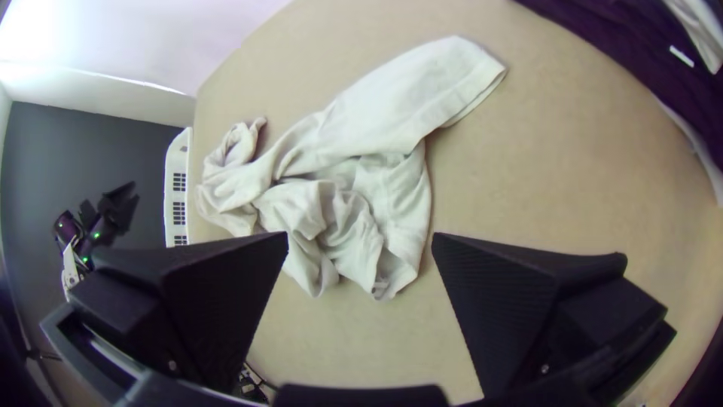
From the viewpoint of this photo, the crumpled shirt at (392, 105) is 23.3 cm away.
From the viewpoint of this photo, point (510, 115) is 19.0 cm away.
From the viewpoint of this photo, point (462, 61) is 21.7 cm away.
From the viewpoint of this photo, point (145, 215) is 114.8 cm away.
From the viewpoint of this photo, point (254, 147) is 39.3 cm away.
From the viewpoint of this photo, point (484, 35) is 20.4 cm away.
